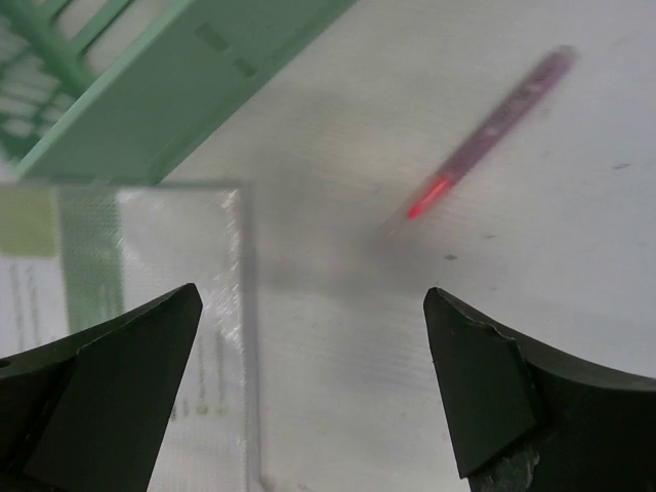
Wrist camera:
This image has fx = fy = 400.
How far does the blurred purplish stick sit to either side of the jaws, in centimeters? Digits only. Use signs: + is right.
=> 8.8
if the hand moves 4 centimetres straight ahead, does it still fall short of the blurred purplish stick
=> Yes
